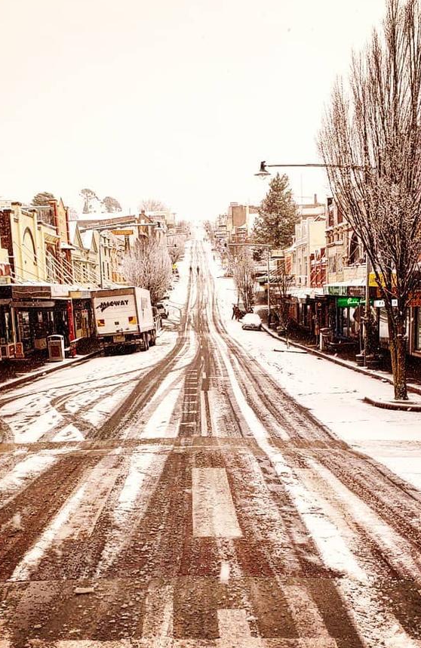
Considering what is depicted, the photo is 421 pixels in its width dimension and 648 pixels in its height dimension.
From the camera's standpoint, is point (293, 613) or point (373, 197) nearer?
point (293, 613)

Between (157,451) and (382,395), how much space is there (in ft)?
25.8

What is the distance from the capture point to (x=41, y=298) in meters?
26.4

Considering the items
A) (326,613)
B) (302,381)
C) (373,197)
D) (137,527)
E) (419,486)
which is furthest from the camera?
(302,381)

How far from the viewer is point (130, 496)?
24.3ft

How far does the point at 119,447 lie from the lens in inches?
400

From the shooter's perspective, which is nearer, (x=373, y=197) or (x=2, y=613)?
(x=2, y=613)

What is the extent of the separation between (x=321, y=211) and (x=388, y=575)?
6872 cm

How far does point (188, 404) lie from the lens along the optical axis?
565 inches

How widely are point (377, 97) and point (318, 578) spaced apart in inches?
423

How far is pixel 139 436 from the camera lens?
11.0 meters

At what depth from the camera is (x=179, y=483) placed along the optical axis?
7.93m

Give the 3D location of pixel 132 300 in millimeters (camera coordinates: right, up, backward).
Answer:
(-4002, 1215, -28442)

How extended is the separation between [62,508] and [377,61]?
11209mm

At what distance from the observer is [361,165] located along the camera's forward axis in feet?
42.4

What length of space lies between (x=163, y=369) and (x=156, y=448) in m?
11.9

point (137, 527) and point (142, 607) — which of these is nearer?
point (142, 607)

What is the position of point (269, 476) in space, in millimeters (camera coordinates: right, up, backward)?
(882, -2267, -8264)

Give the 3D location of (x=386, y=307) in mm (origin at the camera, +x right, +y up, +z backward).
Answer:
(4290, 394, -13500)

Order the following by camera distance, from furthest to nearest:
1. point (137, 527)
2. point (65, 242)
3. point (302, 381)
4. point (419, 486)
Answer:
point (65, 242) > point (302, 381) > point (419, 486) > point (137, 527)

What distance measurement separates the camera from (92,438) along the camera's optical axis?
1099cm

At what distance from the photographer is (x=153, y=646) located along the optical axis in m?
4.13

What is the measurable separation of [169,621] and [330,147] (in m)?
11.6
